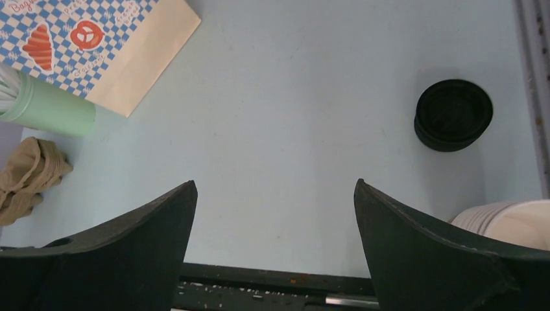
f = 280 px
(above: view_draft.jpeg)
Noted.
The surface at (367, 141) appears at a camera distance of 47 cm.
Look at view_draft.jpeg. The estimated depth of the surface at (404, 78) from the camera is 47 cm.
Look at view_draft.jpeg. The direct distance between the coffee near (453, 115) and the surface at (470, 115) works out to 2 cm.
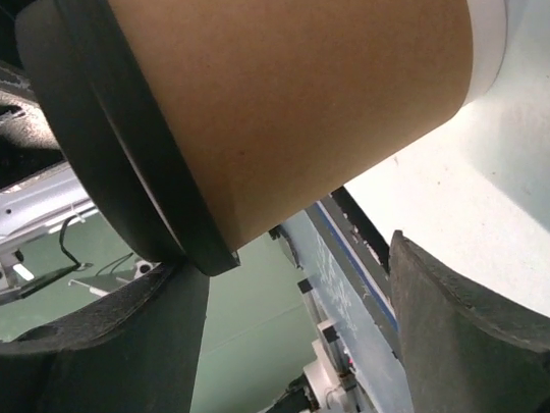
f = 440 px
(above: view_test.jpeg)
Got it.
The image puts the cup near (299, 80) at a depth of 9 cm.
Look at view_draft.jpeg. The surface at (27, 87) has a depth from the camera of 54 cm.
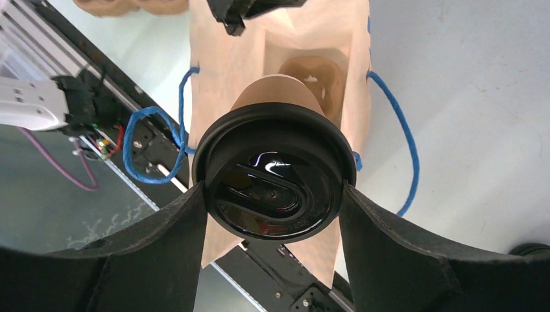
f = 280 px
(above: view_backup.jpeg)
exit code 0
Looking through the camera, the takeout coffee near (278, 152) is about 13 cm away.
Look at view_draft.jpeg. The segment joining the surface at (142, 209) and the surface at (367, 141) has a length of 42 cm.
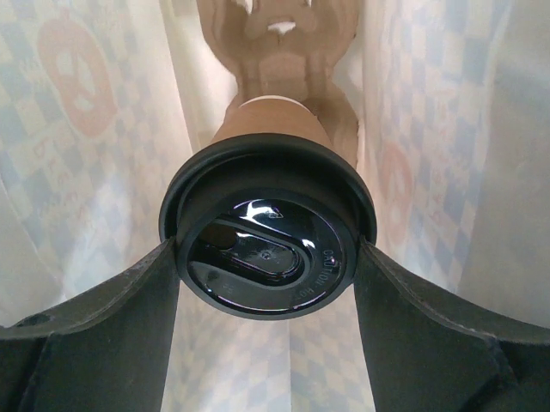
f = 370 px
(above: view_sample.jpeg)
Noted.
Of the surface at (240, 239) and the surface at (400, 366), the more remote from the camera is the surface at (240, 239).
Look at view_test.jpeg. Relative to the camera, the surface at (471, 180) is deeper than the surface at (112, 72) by 7 cm.
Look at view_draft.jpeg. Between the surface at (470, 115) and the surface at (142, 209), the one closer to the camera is the surface at (142, 209).
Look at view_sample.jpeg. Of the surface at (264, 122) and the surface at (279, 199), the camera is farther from the surface at (264, 122).
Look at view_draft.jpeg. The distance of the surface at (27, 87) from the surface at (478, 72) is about 81 cm.
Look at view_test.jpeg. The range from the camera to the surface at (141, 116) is 8 cm.
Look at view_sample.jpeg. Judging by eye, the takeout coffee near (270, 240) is 14 cm from the camera.
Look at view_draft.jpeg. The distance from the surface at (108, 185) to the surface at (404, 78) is 64 cm.
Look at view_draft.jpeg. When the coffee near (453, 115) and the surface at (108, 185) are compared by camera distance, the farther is the surface at (108, 185).
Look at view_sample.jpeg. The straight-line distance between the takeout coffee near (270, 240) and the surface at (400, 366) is 6 cm.
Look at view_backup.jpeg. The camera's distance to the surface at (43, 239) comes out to 60 cm.
